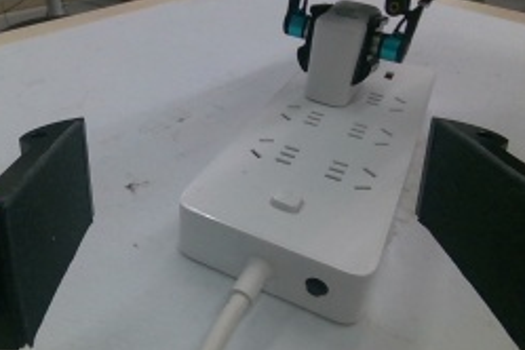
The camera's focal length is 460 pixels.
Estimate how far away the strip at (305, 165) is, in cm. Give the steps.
True size: about 8.2 cm
Opposite edges: (238, 139), (397, 202)
Size in pixels = sqrt((397 - 238)^2 + (202 - 139)^2) = 171 px
Distance = focal length * true size / size in pixels = 460 * 8.2 / 171 = 22.1 cm
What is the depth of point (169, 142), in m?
0.290
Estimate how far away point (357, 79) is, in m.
0.263
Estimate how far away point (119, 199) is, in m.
0.244
